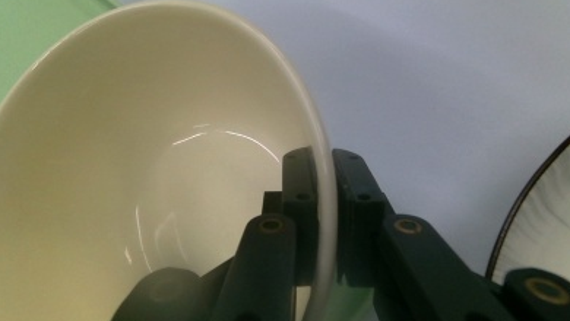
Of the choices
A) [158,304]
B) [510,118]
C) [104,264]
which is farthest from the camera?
[104,264]

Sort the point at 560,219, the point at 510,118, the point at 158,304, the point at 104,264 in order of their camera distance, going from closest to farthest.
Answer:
the point at 158,304, the point at 560,219, the point at 510,118, the point at 104,264

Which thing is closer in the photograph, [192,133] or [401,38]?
[401,38]

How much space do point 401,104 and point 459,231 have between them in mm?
53

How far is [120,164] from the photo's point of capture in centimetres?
16.4

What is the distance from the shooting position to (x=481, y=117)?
0.383ft

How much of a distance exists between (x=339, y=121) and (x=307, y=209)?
0.069 metres

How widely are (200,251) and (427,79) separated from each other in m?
0.117

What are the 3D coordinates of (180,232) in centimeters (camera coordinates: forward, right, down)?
(14.4, -4.7, 3.2)

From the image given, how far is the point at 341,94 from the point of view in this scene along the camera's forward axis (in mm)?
136

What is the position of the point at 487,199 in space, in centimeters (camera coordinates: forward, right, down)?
(11.1, 7.2, 1.4)

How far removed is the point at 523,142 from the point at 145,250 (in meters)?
0.166

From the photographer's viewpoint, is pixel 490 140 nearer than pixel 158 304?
No

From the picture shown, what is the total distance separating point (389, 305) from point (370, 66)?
0.099 m

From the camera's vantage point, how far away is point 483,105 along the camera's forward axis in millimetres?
117

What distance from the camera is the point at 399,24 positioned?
0.134m

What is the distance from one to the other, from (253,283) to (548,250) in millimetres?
92

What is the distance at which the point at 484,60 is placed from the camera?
12.0 centimetres

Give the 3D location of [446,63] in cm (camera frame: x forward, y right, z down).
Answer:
(12.4, 6.5, -3.9)

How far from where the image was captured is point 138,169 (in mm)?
163

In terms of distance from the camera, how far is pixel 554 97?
0.110 meters

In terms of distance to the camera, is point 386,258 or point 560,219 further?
point 560,219

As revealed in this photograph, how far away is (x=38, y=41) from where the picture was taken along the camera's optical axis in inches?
8.11
